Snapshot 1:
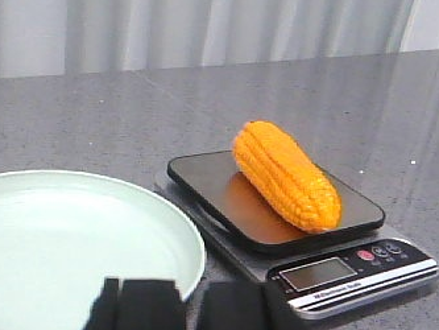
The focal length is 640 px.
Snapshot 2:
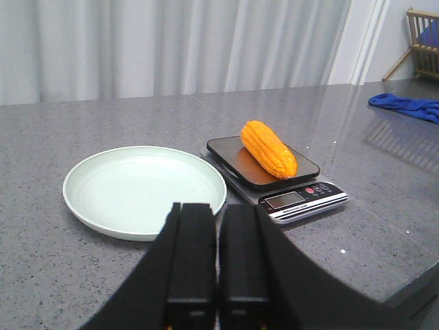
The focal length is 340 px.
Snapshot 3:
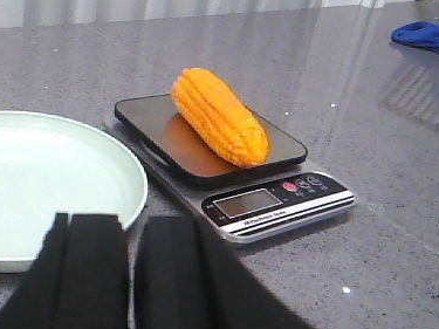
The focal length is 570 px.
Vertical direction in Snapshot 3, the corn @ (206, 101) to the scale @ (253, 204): down.
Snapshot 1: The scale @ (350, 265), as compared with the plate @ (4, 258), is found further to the right in the image.
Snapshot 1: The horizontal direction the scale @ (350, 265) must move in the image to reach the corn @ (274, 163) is left.
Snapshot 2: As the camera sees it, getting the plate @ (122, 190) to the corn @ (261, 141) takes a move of 18.8 cm to the right, 6.6 cm up and 5.0 cm forward.
